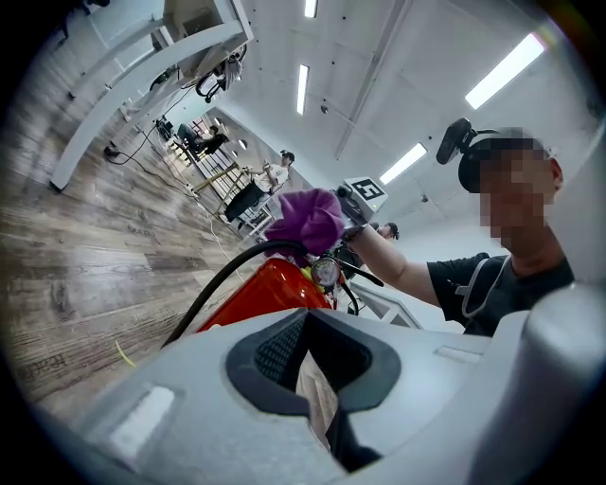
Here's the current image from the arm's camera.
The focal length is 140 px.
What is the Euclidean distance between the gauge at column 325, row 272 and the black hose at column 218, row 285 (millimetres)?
149 millimetres or so.
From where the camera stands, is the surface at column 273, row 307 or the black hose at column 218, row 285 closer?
the surface at column 273, row 307
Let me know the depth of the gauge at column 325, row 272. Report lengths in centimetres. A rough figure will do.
That's 18 centimetres.
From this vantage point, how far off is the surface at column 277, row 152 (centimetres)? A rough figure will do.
Roughly 379 centimetres from the viewpoint.
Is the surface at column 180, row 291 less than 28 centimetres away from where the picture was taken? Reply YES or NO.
NO
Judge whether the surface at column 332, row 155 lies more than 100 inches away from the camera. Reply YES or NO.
YES
